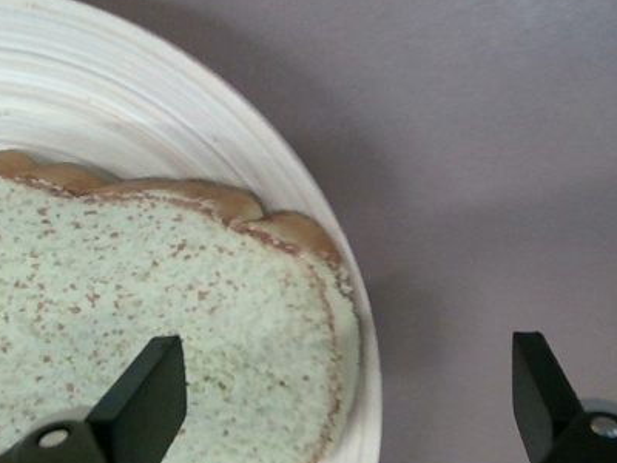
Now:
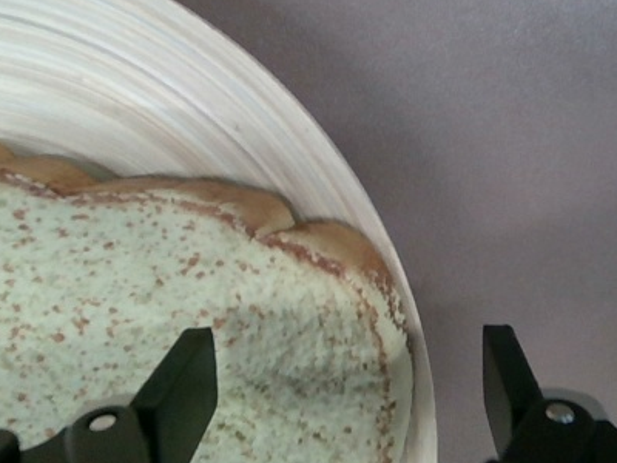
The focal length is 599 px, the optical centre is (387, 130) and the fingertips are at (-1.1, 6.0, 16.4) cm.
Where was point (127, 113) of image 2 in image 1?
[126, 128]
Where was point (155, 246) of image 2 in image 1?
[150, 234]
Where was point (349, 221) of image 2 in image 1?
[306, 212]
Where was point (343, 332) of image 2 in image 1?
[299, 299]
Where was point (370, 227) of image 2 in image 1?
[323, 217]
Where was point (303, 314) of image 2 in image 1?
[268, 286]
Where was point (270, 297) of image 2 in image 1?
[242, 273]
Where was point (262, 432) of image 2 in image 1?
[239, 382]
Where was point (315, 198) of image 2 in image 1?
[279, 194]
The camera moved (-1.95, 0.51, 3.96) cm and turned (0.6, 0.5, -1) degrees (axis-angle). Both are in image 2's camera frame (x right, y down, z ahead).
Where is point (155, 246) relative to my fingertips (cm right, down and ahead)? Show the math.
In image 1: (150, 234)
Lens distortion: small, but there's too little parallax to triangulate reliably
Depth ≈ 15.5 cm
Right of the camera = (x - centre x) × depth / focal length = (155 - 387) × 15.5 / 599 = -6.0 cm
Down from the camera = (y - centre y) × depth / focal length = (246 - 130) × 15.5 / 599 = 3.0 cm
Offset = (right, down, depth) - fingertips = (-6.0, 3.0, 15.5) - (-1.1, 6.0, 16.4) = (-4.9, -3.0, -0.9) cm
Between the fingers? no
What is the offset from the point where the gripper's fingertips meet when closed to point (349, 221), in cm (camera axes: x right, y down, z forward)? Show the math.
In image 1: (306, 212)
Lens distortion: small
Corrected for the turn = (306, 212) rotated by (-0.6, -0.5, 1) degrees = (299, 217)
Disparity in x = 299 - 349 = -50 px
Pixels from centre = 299 - 387 = -88 px
Depth = (focal length × move right - pixels from centre × move ahead) / disparity = (599 × (-1.95) - (-88) × 3.96) / (-50) = (-1168.05 - (-348.48)) / (-50) = -819.57 / (-50) = 16.4 cm
Right of the camera = (x - centre x) × depth / focal length = (349 - 387) × 16.4 / 599 = -1.0 cm
Down from the camera = (y - centre y) × depth / focal length = (221 - 130) × 16.4 / 599 = 2.5 cm
Offset = (right, down, depth) - fingertips = (-1.0, 2.5, 16.4) - (-1.1, 6.0, 16.4) = (0.1, -3.5, 0.0) cm
Between the fingers? no
